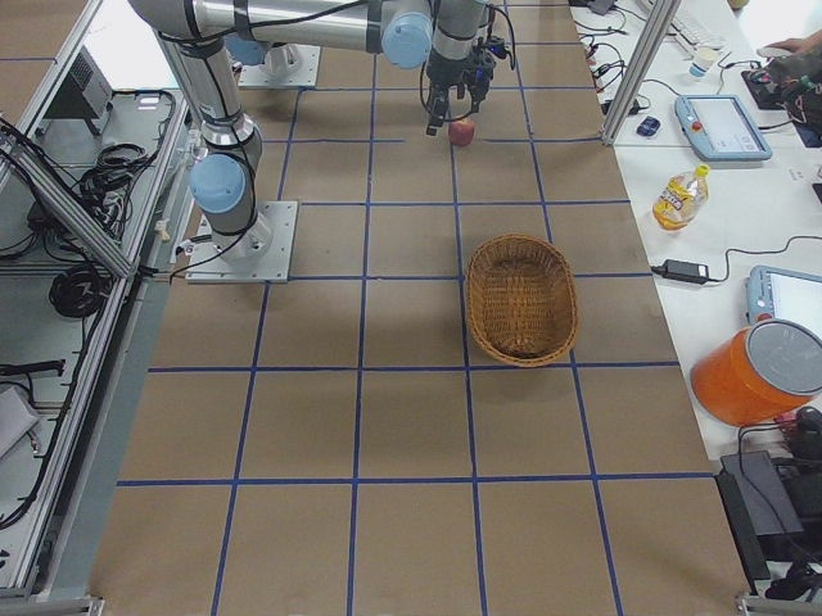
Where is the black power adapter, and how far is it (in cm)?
(692, 271), 125.4 cm
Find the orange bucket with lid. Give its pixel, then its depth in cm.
(769, 371), 91.6 cm
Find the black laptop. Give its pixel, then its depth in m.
(760, 511), 0.906 m
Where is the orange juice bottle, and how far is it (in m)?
(682, 199), 1.262 m
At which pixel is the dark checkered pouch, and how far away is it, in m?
(649, 126), 1.520 m
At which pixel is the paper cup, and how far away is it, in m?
(699, 67), 1.650 m
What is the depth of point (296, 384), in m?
1.048
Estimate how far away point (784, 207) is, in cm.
138.5
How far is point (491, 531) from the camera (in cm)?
89.6
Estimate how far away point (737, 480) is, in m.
0.935
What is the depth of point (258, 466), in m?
0.961
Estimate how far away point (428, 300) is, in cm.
114.8
